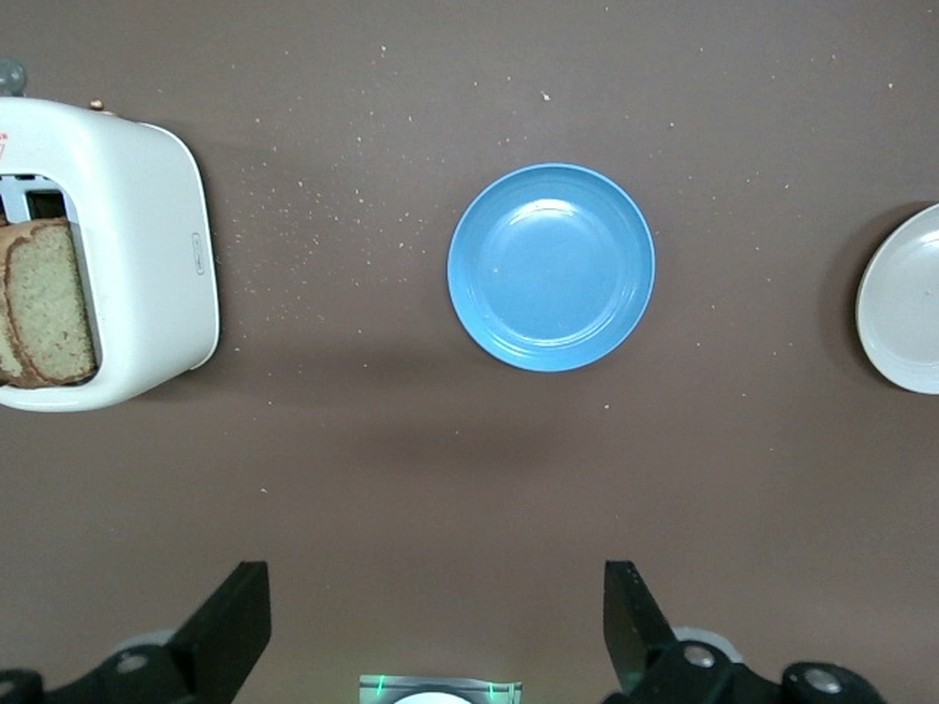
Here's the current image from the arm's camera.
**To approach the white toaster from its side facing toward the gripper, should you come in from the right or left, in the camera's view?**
Right.

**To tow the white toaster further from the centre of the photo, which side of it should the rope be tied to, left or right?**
Left.

